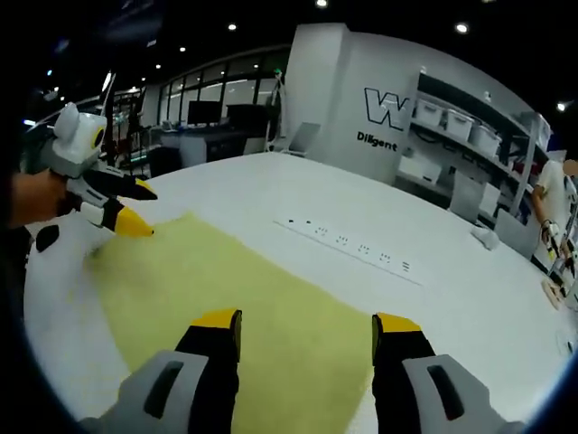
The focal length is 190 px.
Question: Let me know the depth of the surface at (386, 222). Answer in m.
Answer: The camera is 0.429 m from the surface at (386, 222).

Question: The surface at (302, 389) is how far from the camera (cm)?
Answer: I'd say 11.4 cm.

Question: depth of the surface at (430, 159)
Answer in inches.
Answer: Estimated at 73.3 in.

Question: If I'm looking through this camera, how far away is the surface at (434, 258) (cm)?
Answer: Around 33.1 cm.

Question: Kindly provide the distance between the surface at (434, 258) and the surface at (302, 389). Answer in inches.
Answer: I get 14.4 in.

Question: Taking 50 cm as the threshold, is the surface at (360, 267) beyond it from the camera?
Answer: nope

